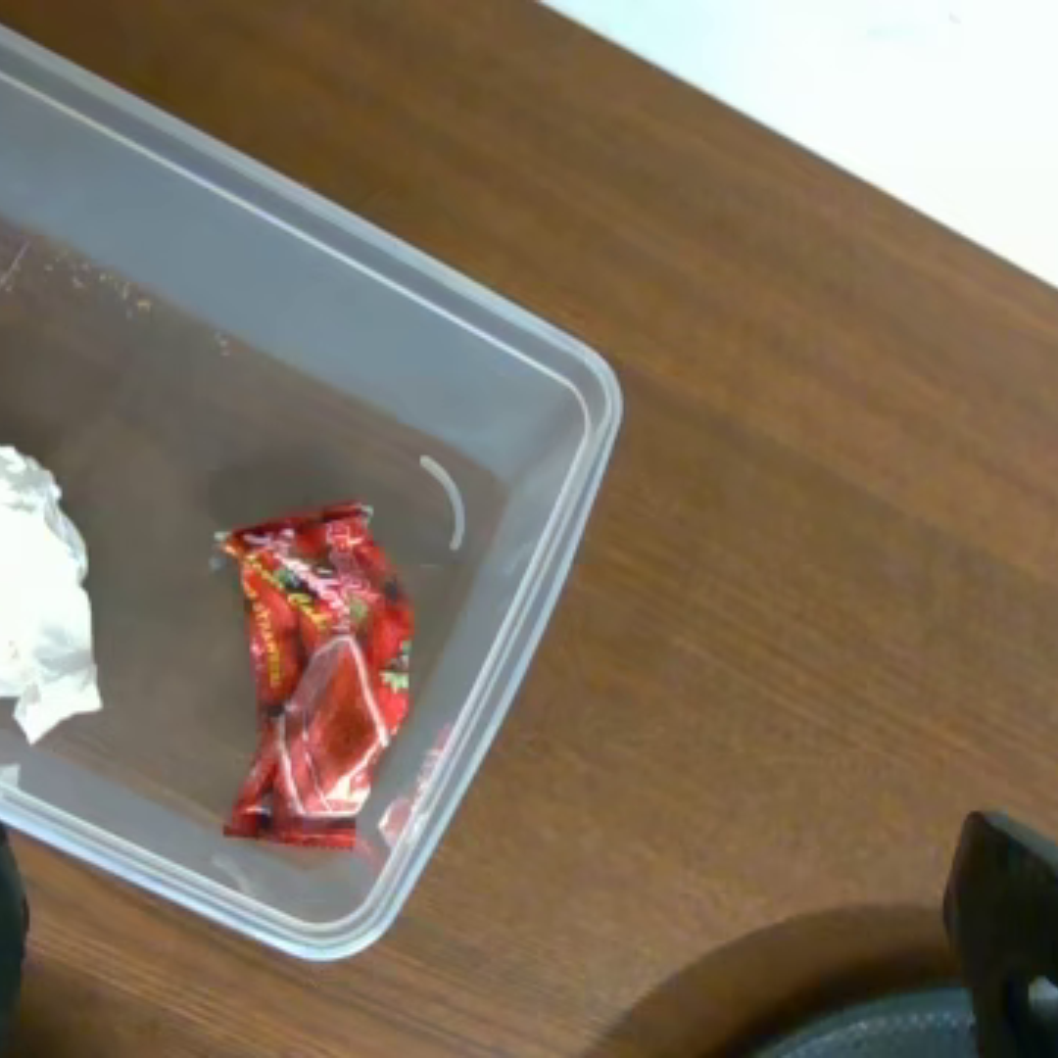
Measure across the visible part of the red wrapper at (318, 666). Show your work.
Real size ≈ 10.9 cm
Edges: (318, 512), (318, 844)
Apparent size = 844 − 512 = 332 px
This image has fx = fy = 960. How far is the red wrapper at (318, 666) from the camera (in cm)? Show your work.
Depth = focal length × real size / apparent size = 960 × 10.9 / 332 = 31.5 cm
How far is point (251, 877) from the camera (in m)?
0.30
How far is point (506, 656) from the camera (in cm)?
26.1
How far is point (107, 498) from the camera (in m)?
0.34
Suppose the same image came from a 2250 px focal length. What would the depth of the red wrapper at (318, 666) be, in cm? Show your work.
Depth = focal length × real size / apparent size = 2250 × 10.9 / 332 = 73.9 cm
